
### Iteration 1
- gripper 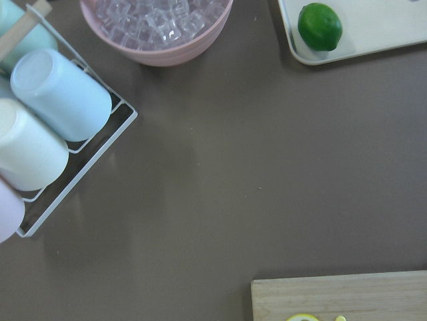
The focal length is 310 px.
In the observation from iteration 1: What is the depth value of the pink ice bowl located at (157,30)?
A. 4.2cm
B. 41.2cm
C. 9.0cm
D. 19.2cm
B. 41.2cm

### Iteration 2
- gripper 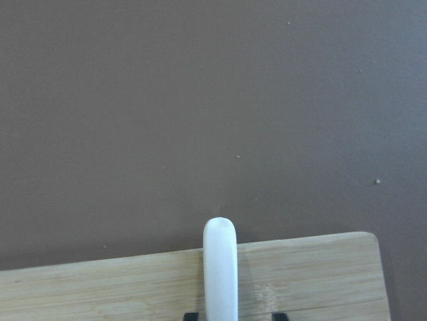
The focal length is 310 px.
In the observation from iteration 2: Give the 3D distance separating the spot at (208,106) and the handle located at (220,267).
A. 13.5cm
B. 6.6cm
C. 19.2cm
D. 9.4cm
D. 9.4cm
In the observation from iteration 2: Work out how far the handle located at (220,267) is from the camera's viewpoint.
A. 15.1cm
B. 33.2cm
A. 15.1cm
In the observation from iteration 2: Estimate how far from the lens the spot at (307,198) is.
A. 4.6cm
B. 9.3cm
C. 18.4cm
C. 18.4cm
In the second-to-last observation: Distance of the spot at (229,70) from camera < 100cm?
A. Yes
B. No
A. Yes
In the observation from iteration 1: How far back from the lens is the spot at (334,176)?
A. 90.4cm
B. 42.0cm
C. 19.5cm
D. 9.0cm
B. 42.0cm
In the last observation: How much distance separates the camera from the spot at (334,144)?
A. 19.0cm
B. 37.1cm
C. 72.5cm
A. 19.0cm
